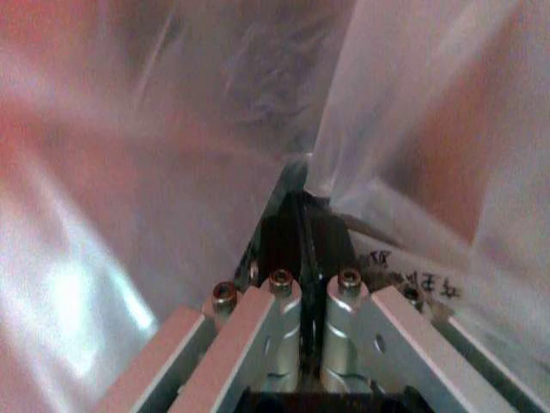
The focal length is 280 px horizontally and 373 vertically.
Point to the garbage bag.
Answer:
[129,172]

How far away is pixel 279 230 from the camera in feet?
0.385
